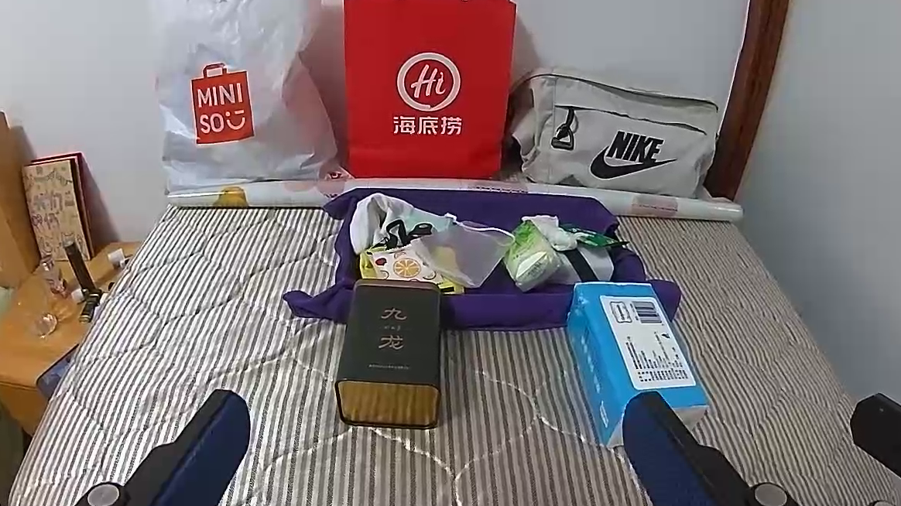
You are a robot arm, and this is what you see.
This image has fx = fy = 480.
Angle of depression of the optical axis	37°
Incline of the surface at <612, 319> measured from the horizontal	2°
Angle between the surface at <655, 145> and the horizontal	61°
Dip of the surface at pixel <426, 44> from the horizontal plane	88°
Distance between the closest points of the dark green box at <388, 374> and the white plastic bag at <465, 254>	6.3 cm
